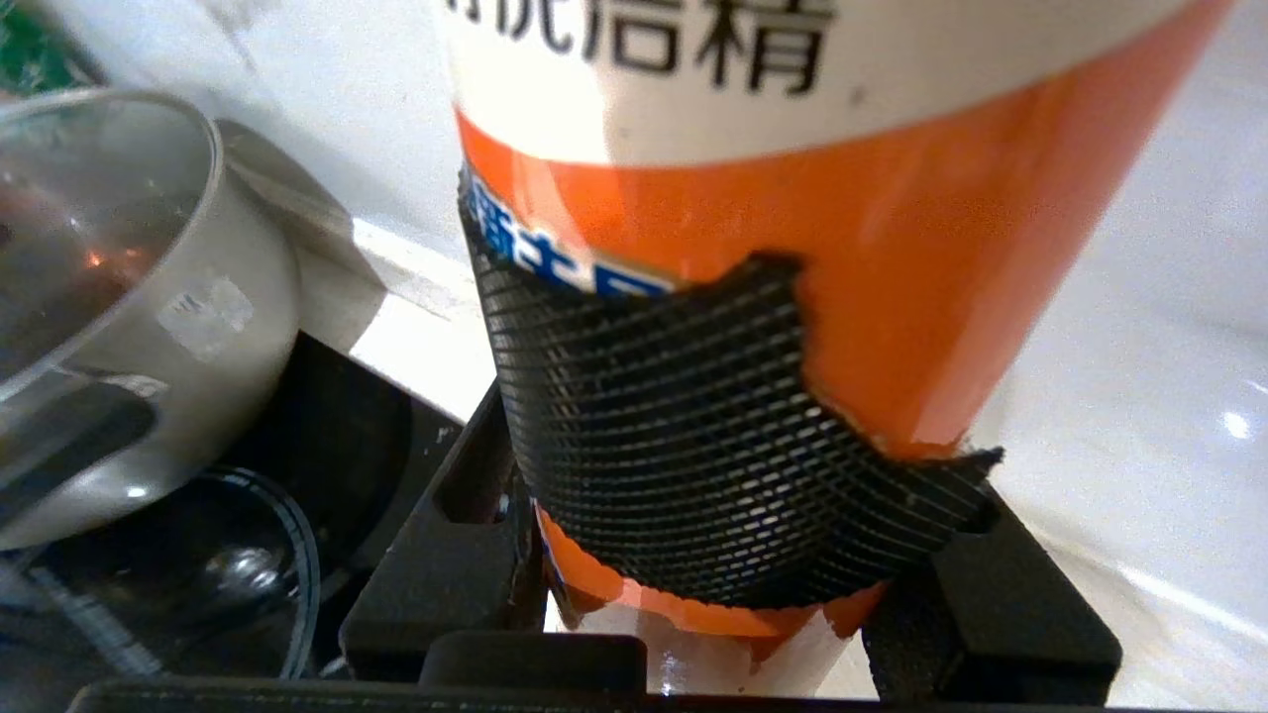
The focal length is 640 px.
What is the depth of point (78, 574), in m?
0.328
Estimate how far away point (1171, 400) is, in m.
0.202
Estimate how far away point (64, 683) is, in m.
0.297
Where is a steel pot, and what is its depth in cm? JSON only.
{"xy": [107, 404], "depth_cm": 29.5}
